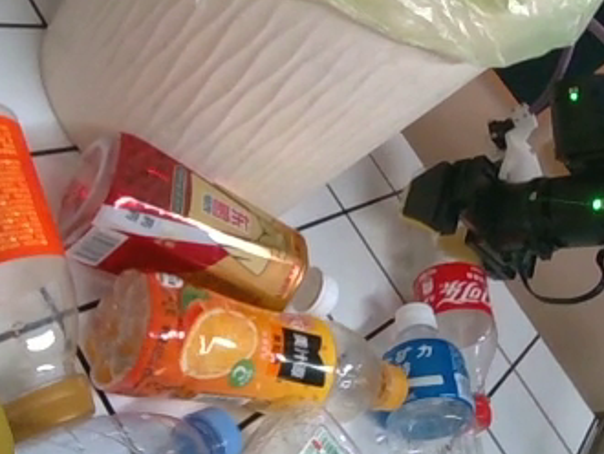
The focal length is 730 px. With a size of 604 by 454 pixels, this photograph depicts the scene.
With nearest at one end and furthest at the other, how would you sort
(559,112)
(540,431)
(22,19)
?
(22,19)
(559,112)
(540,431)

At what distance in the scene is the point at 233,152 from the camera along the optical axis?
42.9cm

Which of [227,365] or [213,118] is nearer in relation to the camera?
[227,365]

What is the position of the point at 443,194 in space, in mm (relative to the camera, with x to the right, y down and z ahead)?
(118, -27, 593)

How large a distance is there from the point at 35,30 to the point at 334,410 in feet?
1.054

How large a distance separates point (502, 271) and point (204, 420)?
32.9cm

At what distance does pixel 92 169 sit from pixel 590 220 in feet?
1.123

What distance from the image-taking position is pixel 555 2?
338mm

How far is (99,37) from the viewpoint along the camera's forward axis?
16.99 inches

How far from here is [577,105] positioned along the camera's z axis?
0.518m

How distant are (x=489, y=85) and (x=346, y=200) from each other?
269 millimetres

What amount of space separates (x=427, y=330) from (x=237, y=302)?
175mm

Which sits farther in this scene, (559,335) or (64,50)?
(559,335)

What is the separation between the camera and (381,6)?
0.336m

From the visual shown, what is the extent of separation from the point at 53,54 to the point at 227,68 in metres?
0.148

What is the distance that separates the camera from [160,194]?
0.395 meters

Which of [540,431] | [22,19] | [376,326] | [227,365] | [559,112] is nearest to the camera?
[227,365]

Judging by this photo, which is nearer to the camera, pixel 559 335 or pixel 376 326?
pixel 376 326

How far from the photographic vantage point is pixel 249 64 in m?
0.384

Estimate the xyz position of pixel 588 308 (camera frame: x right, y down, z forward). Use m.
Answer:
(0.320, 0.091, 0.795)

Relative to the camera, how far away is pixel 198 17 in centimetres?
37.9

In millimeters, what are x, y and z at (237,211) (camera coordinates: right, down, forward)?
(-37, -10, 431)

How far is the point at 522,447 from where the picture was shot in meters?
0.625
